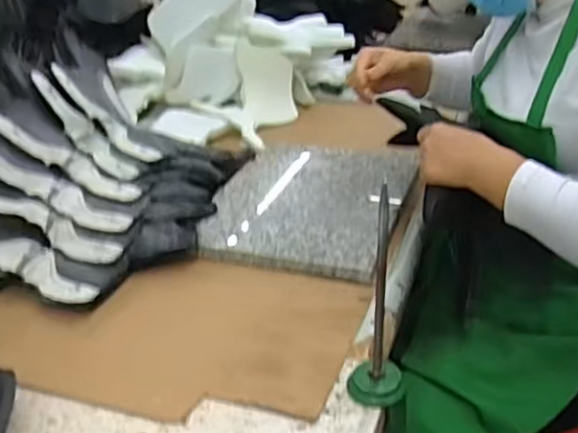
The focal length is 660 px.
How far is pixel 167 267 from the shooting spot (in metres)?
0.892

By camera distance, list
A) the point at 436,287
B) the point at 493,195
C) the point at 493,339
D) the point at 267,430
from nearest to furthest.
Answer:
the point at 267,430 < the point at 493,195 < the point at 493,339 < the point at 436,287

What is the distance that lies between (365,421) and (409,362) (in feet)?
0.825

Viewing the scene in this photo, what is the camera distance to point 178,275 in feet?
2.888

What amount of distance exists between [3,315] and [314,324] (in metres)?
0.379

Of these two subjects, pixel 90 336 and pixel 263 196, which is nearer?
pixel 90 336

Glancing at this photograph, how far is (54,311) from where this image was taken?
2.701ft

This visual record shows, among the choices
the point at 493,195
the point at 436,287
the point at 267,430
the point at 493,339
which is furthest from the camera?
the point at 436,287

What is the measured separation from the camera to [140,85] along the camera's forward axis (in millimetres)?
1379

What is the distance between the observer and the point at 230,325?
790 millimetres

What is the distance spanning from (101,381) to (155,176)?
14.56 inches

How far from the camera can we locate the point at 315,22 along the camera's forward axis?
1441mm

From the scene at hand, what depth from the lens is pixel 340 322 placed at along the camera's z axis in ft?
2.540

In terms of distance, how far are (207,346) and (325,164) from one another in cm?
46.7

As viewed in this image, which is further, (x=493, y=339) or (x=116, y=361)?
(x=493, y=339)

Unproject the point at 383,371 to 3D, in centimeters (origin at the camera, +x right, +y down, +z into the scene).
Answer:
(9.9, 16.1, 67.9)

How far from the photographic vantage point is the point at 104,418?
2.221ft

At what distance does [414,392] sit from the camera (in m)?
0.857

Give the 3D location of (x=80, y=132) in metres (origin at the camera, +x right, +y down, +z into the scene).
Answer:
(-0.317, -0.128, 1.019)

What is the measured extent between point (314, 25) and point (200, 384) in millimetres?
950

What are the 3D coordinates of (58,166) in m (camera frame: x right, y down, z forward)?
(-0.330, -0.073, 0.963)

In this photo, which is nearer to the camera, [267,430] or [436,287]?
[267,430]

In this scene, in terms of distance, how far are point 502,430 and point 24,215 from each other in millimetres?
662
